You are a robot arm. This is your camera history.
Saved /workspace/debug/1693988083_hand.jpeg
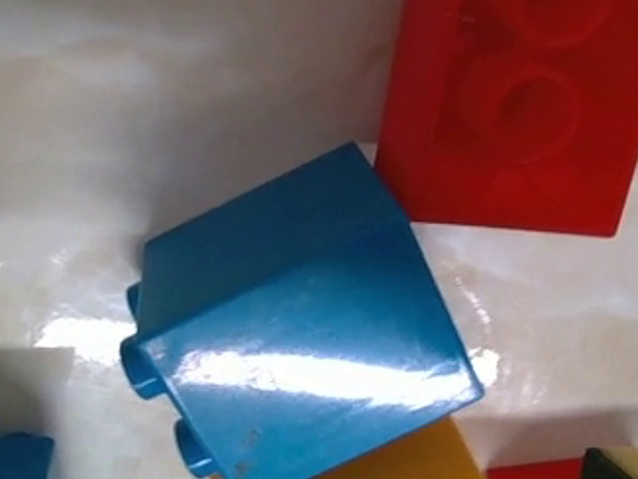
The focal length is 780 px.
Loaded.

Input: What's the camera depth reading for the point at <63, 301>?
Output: 12.8 centimeters.
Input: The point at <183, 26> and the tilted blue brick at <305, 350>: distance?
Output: 5.1 centimeters.
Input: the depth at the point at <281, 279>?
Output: 9.9 centimeters.
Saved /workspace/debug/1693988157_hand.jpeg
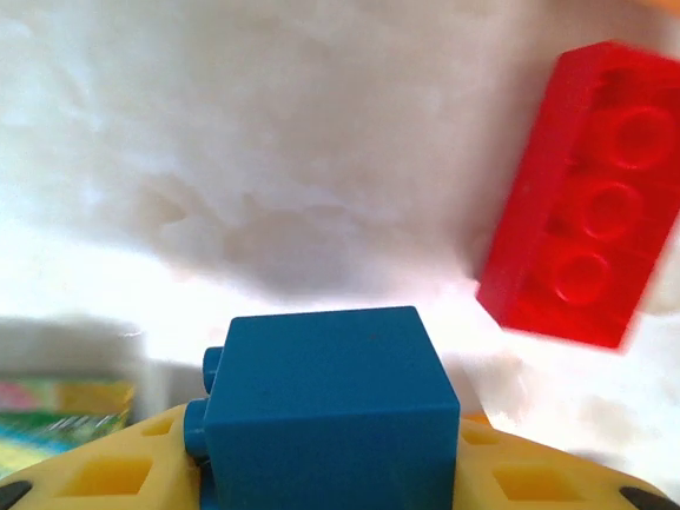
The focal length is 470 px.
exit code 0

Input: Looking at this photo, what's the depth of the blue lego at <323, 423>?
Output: 6.7 centimeters.
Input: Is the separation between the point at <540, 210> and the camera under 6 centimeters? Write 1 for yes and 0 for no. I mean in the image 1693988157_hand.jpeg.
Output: 0
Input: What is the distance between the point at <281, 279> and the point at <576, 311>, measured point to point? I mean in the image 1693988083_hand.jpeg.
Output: 7.0 centimeters.
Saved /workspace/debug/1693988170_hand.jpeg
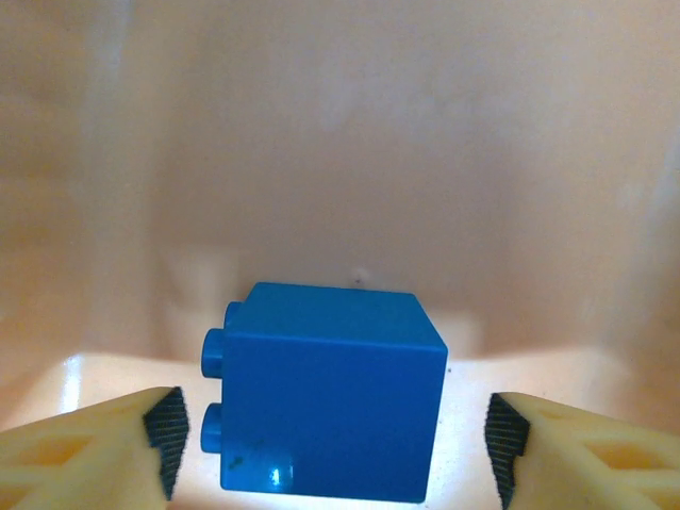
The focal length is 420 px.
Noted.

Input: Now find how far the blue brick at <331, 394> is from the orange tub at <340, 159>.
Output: 5.1 centimeters.
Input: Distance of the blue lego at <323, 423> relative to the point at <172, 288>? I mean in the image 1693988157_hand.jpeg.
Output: 7.6 centimeters.
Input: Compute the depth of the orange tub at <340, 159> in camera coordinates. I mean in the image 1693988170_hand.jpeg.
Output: 9.5 centimeters.
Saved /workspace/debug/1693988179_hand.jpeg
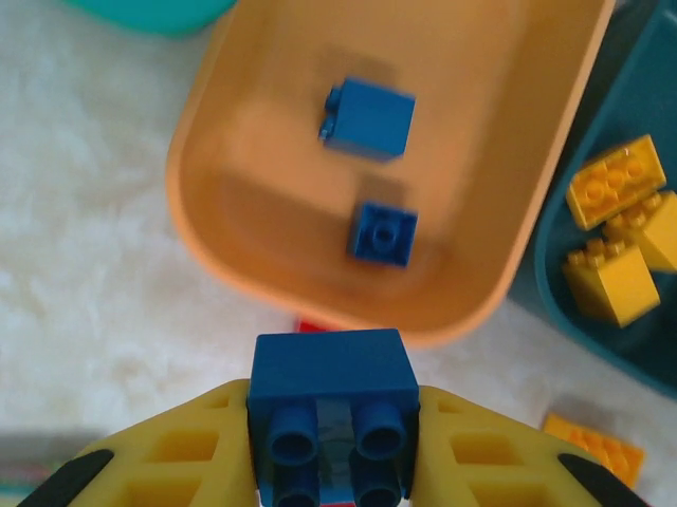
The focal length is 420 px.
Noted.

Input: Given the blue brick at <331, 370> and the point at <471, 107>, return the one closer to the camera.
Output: The blue brick at <331, 370>.
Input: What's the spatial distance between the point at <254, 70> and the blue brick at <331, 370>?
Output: 19.5 centimeters.
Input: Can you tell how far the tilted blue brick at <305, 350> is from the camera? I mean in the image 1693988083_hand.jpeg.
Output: 10.2 centimeters.
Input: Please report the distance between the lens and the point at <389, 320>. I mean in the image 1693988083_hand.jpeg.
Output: 10.2 centimeters.
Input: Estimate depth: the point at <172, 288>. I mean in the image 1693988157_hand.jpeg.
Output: 12.7 centimeters.
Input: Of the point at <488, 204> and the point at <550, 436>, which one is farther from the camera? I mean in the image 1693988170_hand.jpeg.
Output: The point at <488, 204>.
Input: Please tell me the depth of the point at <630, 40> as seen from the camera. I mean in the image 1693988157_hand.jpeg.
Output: 11.6 centimeters.
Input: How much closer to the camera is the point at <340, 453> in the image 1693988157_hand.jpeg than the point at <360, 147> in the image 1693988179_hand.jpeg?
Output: 14.9 centimeters.
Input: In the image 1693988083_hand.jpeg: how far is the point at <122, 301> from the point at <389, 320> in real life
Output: 5.0 centimeters.
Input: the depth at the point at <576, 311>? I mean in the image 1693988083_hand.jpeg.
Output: 14.6 centimeters.
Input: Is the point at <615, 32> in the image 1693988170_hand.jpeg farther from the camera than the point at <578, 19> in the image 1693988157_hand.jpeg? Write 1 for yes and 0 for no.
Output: 0
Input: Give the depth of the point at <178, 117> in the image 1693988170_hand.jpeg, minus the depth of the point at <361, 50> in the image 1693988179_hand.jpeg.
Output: -14.8 centimeters.
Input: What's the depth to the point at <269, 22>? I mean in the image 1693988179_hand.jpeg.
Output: 22.3 centimeters.
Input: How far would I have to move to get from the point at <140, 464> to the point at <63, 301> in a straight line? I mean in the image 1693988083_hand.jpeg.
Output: 3.6 centimeters.
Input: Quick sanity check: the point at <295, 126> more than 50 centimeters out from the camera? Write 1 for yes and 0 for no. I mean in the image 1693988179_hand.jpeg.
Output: 0
